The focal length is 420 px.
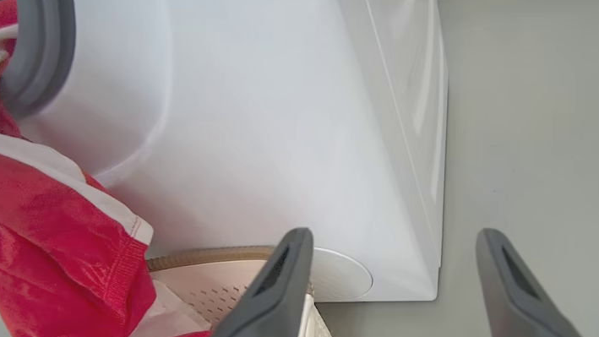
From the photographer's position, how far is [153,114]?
30.2 cm

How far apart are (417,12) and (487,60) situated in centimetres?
29.6

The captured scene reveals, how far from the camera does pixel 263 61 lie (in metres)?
0.236

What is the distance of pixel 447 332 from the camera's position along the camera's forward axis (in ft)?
1.253

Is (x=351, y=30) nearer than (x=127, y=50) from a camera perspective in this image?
Yes

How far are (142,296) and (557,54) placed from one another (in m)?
0.627

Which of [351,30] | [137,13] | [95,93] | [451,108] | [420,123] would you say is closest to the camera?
[351,30]

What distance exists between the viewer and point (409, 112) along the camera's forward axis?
1.064 feet

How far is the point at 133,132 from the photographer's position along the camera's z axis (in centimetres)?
32.9

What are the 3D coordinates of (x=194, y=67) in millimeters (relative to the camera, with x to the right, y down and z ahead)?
(-58, -58, 252)

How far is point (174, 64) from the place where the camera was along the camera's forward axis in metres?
0.255

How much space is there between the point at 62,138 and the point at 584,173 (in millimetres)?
517

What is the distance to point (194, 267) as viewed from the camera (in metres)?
0.411

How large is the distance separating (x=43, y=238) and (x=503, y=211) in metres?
0.418

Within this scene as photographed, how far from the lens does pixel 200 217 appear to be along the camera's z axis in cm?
37.0

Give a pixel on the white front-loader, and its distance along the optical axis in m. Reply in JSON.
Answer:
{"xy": [247, 82], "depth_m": 0.250}

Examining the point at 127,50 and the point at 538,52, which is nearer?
the point at 127,50

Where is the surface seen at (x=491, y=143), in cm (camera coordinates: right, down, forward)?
(25.5, -3.4, 52.0)
